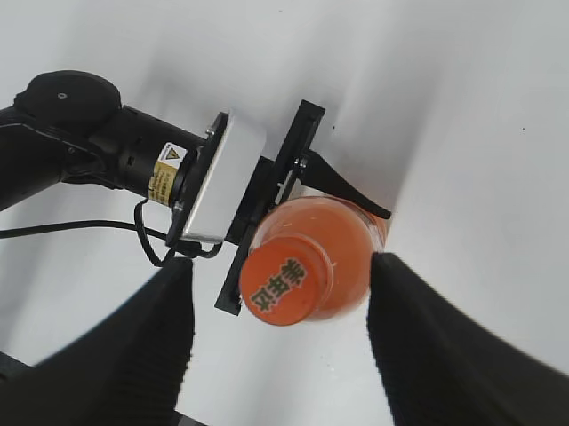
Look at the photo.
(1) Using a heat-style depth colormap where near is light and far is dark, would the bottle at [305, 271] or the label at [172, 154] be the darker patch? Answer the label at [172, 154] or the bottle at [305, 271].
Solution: the label
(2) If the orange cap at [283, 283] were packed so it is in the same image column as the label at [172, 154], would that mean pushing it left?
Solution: yes
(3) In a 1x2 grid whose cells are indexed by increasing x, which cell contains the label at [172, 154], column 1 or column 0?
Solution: column 0
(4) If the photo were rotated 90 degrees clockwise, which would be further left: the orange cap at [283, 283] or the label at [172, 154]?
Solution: the orange cap
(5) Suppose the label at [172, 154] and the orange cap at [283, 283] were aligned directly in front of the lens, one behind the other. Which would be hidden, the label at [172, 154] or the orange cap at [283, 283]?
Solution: the label
